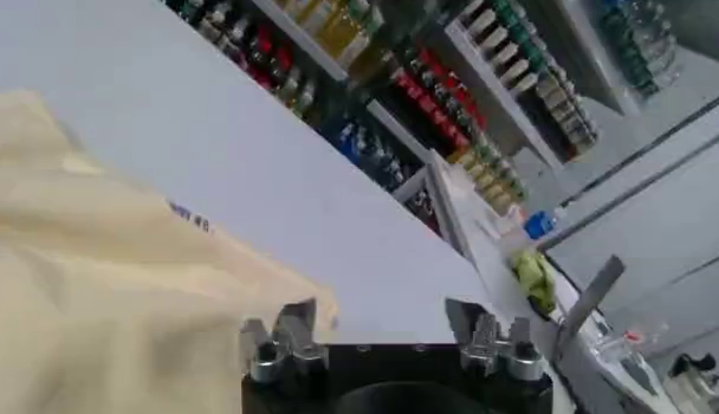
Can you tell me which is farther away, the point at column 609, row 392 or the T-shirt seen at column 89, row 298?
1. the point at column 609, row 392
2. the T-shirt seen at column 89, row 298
1.
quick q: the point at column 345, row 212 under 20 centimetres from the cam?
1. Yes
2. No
2.
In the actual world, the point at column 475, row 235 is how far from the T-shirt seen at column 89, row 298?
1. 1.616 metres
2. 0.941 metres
2.
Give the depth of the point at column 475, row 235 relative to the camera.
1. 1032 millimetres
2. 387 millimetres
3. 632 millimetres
1.
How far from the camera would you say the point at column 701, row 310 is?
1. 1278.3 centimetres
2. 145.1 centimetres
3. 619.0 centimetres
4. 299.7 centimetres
4.
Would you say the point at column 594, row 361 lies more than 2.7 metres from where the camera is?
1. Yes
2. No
2.
